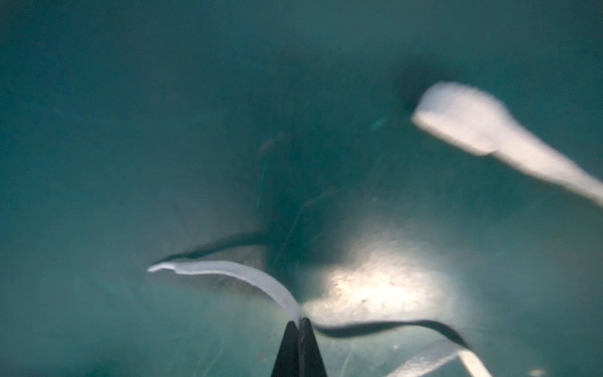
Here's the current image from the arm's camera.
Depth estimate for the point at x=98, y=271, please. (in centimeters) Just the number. 10.9
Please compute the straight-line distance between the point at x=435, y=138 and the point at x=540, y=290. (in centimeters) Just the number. 8.6
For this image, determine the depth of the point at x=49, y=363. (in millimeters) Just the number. 130
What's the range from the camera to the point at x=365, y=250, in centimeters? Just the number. 9.7
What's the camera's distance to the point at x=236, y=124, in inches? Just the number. 3.4
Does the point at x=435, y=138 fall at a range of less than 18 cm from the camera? Yes
